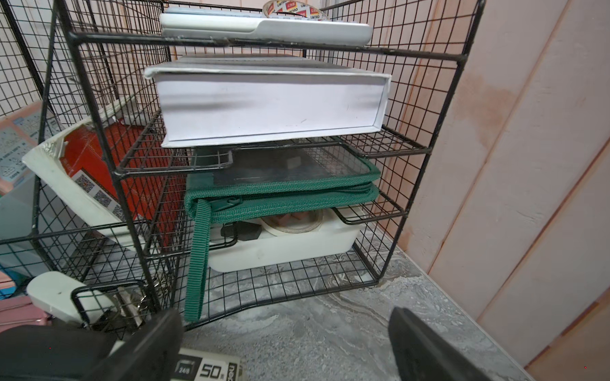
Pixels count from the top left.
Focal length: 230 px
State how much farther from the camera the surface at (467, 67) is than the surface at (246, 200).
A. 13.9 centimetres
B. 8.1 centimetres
B
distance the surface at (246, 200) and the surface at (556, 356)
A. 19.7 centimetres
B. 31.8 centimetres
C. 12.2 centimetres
B
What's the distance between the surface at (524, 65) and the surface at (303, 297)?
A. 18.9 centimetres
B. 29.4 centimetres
B
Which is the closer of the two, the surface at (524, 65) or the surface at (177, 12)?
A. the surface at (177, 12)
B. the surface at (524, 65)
A
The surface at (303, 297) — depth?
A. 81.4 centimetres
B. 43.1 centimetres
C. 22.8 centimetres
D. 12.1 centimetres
C
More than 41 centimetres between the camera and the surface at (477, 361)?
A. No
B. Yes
A
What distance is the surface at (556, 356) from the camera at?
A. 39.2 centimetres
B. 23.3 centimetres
B
